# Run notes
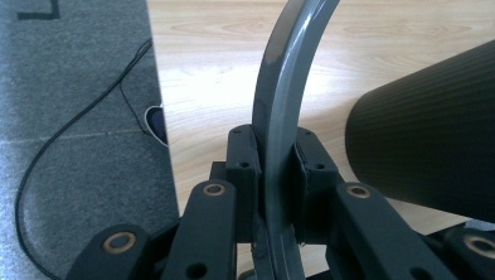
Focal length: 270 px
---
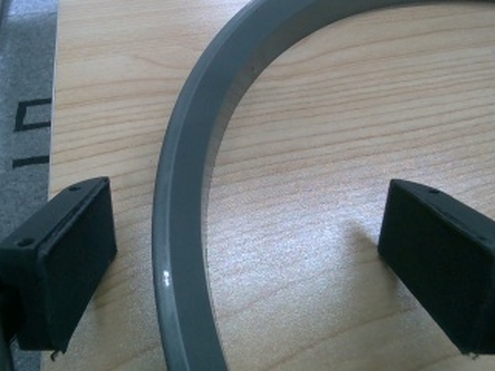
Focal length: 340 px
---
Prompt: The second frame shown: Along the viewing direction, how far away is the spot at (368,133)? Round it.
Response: 5 in

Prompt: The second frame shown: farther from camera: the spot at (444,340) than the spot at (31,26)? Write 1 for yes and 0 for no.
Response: 0

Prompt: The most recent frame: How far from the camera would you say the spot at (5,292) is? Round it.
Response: 2 in

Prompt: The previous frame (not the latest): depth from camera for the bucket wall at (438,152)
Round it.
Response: 12 in

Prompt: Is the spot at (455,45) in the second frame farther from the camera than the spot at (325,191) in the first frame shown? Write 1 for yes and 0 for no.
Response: 1

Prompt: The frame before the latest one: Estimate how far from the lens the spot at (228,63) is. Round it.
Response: 16 in

